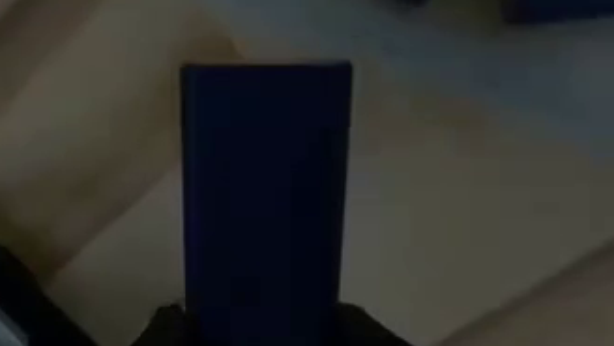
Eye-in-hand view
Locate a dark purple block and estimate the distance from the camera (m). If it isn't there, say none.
266,225, 0.09 m

